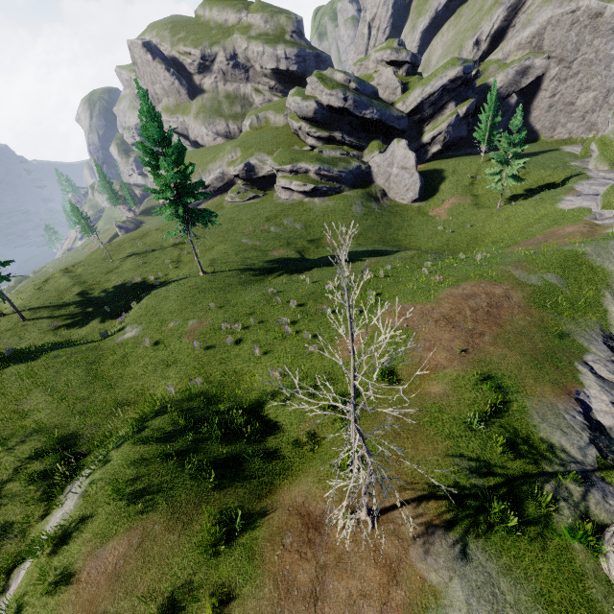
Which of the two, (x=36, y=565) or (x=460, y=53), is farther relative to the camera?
(x=460, y=53)

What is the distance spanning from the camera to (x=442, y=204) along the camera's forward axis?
147ft

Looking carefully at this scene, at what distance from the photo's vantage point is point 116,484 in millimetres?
10500

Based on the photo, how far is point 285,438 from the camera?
43.6 feet

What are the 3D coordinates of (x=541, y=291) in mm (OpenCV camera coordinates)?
(13526, -913, 17703)

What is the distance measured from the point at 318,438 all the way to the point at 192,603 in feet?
21.2

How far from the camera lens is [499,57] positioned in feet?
177

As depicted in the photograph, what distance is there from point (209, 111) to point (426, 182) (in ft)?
152

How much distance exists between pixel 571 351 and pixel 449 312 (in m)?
5.54

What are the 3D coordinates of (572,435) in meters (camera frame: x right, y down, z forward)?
(9.24, 4.46, 10.70)

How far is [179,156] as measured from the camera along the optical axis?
2506 centimetres

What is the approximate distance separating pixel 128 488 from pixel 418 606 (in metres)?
9.60

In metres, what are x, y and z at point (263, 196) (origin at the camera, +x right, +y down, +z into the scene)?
(-7.34, -18.64, 51.66)

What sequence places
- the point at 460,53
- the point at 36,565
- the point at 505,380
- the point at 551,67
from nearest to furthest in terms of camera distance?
the point at 36,565 → the point at 505,380 → the point at 551,67 → the point at 460,53

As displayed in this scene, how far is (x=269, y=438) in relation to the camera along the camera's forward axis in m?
13.3

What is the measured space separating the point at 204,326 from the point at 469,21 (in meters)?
78.3

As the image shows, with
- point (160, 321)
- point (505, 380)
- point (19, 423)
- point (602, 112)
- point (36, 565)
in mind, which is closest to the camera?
point (36, 565)

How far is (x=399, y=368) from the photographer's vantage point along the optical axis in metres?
15.0

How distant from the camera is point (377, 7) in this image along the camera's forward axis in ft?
238

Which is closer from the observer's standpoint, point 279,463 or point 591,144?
point 279,463

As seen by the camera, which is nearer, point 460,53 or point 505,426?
point 505,426

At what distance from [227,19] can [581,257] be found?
79.9m

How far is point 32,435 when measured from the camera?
608 inches
